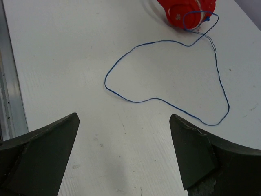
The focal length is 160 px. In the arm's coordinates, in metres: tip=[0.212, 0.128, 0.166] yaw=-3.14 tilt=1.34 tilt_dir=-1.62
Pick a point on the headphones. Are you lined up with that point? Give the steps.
Headphones: at (185, 10)
Going straight down, the gripper lands at: (109, 146)
Error right in the picture: about 0.155 m
Error up in the picture: about 0.313 m
Picture right, in the arm's axes = (cos(yaw), sin(yaw)) = (cos(-3.14), sin(-3.14)) = (-1.000, -0.002)
Picture up, in the arm's axes = (-sin(yaw), cos(yaw)) = (0.002, -1.000)
Move = error right * picture right + error up * picture up = 0.155 * (-1.000, -0.002) + 0.313 * (0.002, -1.000) = (-0.154, -0.313) m
New position = tip + move = (0.212, 0.128) + (-0.154, -0.313) = (0.058, -0.185) m
Distance to move = sqrt((-0.154)^2 + (-0.313)^2) = 0.349 m
Lined up (within 0.02 m)? 0.349 >= 0.02, so no
